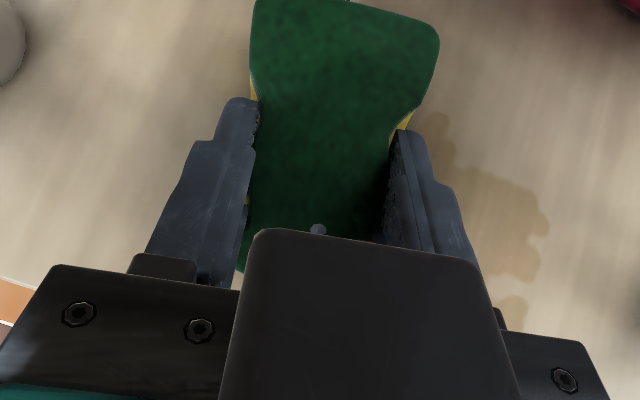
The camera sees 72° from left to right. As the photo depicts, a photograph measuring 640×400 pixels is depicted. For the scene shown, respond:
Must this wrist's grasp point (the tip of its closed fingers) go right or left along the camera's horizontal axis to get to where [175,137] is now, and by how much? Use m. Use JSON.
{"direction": "left", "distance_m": 0.056}

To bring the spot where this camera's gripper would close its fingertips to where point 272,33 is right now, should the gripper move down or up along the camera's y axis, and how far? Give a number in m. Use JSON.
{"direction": "up", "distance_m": 0.036}

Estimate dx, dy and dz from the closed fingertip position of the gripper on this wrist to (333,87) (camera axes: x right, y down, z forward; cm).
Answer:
(0.4, -1.8, -1.3)

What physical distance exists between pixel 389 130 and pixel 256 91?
46 mm

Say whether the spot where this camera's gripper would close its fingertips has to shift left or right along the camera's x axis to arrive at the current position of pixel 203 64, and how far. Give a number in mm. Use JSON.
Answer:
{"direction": "left", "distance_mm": 46}

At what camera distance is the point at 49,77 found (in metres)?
0.164

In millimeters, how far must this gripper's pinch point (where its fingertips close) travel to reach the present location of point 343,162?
18

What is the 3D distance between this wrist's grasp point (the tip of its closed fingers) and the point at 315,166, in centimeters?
1.9

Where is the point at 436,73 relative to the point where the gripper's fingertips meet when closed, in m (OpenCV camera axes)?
(0.049, -0.035, 0.028)

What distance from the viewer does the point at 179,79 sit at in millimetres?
170

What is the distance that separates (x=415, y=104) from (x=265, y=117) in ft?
0.166

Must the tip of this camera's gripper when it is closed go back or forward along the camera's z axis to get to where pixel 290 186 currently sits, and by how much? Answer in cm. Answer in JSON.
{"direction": "back", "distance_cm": 1.8}

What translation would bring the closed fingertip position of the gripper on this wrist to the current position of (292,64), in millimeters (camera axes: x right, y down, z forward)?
(-9, -26, -13)

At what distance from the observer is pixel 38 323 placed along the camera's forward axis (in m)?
0.063

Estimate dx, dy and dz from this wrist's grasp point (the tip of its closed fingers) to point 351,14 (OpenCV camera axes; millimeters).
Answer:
(10, -44, -9)

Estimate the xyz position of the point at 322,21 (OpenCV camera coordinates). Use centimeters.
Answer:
(0.1, -6.0, 14.7)

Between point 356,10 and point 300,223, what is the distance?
0.075 m

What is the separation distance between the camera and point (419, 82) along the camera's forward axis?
0.148 metres

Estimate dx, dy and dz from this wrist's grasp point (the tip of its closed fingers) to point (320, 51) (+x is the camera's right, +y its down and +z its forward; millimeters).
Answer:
(0, -31, -12)

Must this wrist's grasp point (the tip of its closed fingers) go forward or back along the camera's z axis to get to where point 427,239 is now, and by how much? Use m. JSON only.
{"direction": "back", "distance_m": 0.048}
